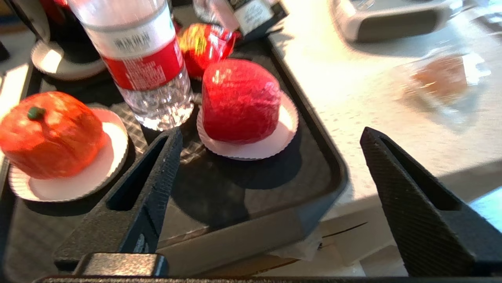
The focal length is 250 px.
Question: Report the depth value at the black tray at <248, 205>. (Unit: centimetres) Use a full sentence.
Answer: In this image, the depth of the black tray at <248, 205> is roughly 23.0 centimetres.

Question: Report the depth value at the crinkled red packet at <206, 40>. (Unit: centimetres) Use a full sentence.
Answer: In this image, the depth of the crinkled red packet at <206, 40> is roughly 29.5 centimetres.

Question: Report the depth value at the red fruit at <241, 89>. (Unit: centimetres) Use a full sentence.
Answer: In this image, the depth of the red fruit at <241, 89> is roughly 21.4 centimetres.

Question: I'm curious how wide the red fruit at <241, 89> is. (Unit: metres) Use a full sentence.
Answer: The real-world width of the red fruit at <241, 89> is close to 0.069 metres.

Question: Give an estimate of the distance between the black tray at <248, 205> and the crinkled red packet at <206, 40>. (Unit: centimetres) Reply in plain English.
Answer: Straight-line distance, the black tray at <248, 205> to the crinkled red packet at <206, 40>: 19.4 centimetres.

